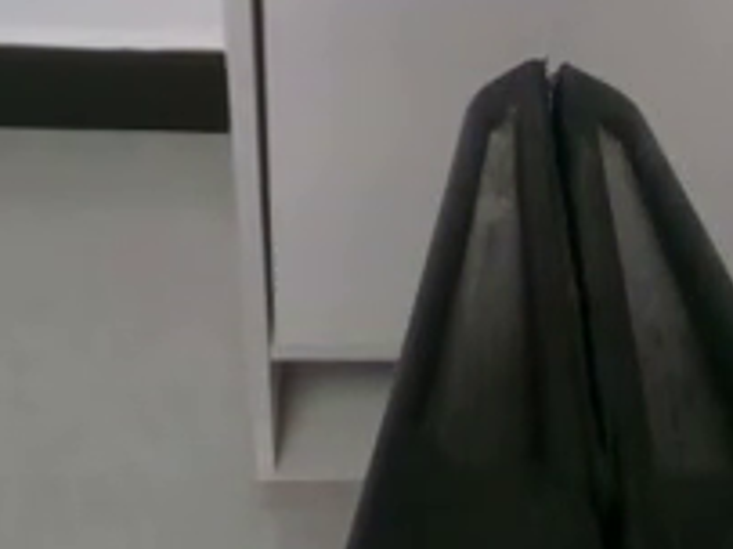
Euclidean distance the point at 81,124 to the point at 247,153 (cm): 34
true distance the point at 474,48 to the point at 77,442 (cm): 34
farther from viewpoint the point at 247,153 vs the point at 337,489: point at 337,489
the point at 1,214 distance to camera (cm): 67
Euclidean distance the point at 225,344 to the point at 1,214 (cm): 15
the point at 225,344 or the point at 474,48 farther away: point at 225,344
